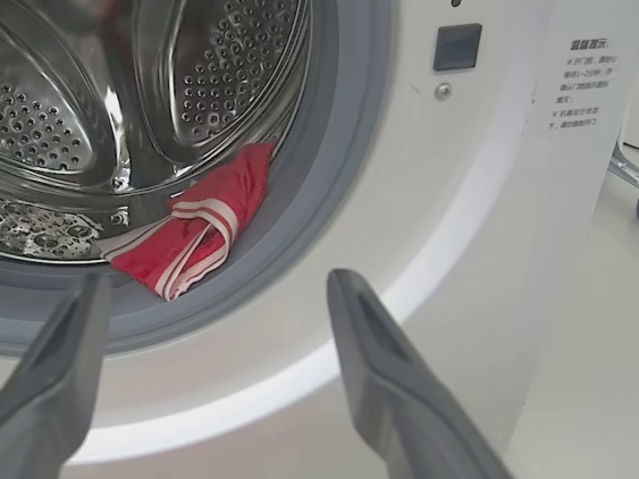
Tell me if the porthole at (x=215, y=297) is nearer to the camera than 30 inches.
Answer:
yes
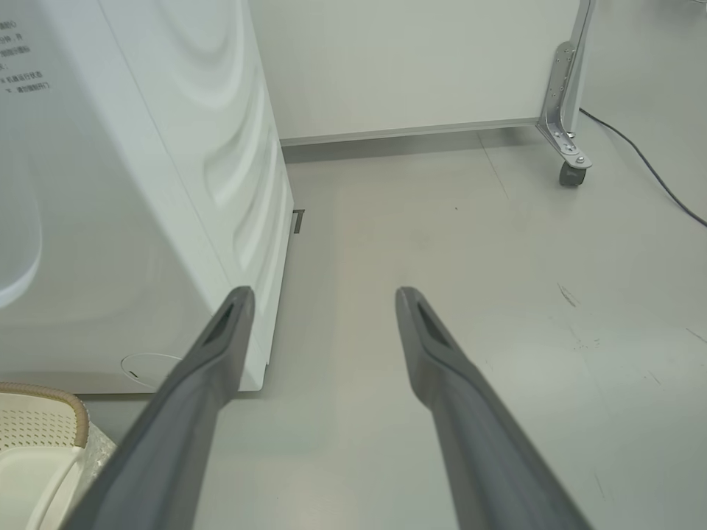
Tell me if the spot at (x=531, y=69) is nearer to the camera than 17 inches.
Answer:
no
